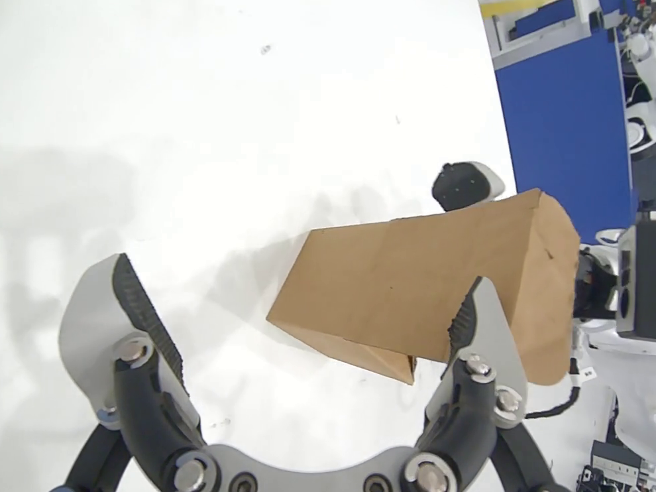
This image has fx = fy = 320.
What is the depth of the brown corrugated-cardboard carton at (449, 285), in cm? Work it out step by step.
Actual size ≈ 16.7 cm
Endpoints: (284, 284), (573, 287)
Size in pixels = √((573 - 284)² + (287 - 284)²) = 289 px
Distance from the camera = focal length · actual size / size in pixels = 320 · 16.7 / 289 = 18.5 cm
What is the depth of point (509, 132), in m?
0.94
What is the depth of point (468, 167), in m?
0.25
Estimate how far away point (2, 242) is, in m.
0.14
